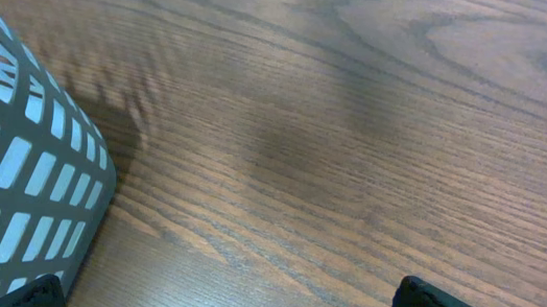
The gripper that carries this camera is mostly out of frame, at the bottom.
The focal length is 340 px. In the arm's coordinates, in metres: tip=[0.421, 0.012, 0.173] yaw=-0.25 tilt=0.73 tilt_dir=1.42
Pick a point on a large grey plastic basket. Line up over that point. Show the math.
Large grey plastic basket: pixel (3, 178)
Going straight down, the gripper lands at: (245, 278)
Offset right in the image ≈ -0.104 m
Offset up in the image ≈ 0.045 m
Image right, in the arm's axes = (cos(yaw), sin(yaw)) = (cos(-0.25), sin(-0.25)) = (0.969, -0.247)
Image up, in the arm's axes = (-sin(yaw), cos(yaw)) = (0.247, 0.969)
Move = offset right × image right + offset up × image up = -0.104 × (0.969, -0.247) + 0.045 × (0.247, 0.969) = (-0.090, 0.069) m
New position = tip + move = (0.421, 0.012) + (-0.090, 0.069) = (0.331, 0.081) m
Distance to move = √((-0.090)² + 0.069²) = 0.113 m
Lined up to begin with (within 0.02 m)? 0.113 ≥ 0.02, so no
